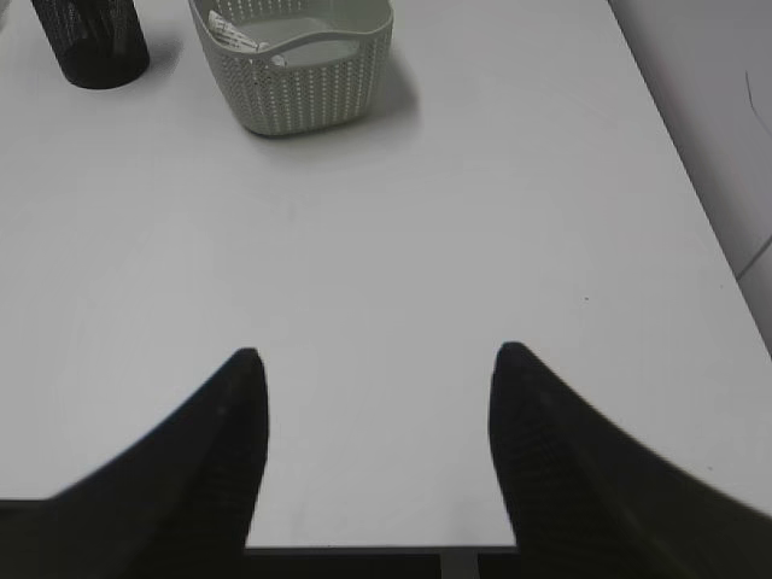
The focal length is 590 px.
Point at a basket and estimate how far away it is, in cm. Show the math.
Location: (297, 59)
Edge pixels: (210, 68), (381, 68)
Size in pixels = 381 − 210 = 171 px
Actual size ≈ 13.4 cm
Depth = focal length × actual size ÷ size in pixels = 590 × 13.4 ÷ 171 = 46.2 cm
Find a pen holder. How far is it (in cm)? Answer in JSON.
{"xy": [91, 41], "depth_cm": 50.3}
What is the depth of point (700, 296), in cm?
41.1
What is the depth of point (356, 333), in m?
0.384
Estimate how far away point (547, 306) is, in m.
0.402
